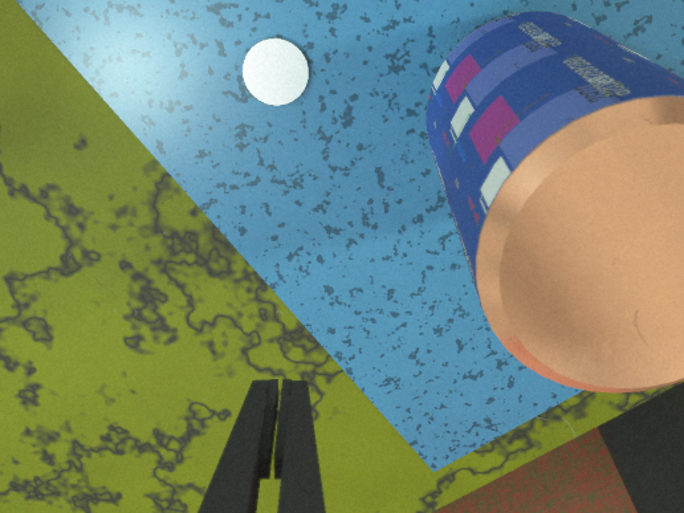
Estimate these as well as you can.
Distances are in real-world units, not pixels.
The Euclidean distance from point x=240, y=94 to point x=69, y=35 measures six centimetres.
Measured point to point, point x=41, y=147 and point x=41, y=96 are two centimetres apart.
Point x=69, y=35 lies at roughly twenty-five centimetres from the camera.
From the coin at x=276, y=70 to the can at x=595, y=203 it is fourteen centimetres.
